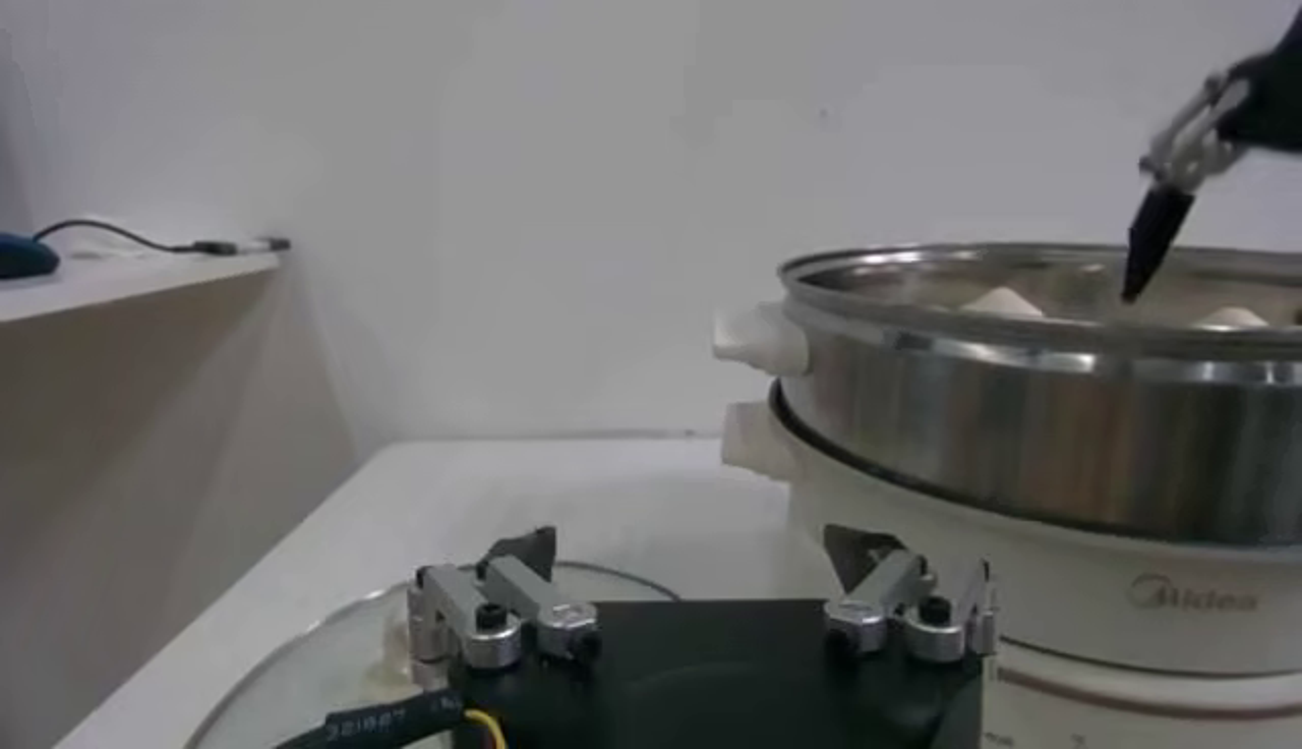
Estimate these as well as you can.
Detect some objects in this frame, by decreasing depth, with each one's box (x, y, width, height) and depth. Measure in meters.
- dark teal object: [0, 232, 59, 47]; 0.472 m
- metal steamer pot: [773, 244, 529, 301]; 0.231 m
- white electric cooker: [714, 244, 588, 505]; 0.220 m

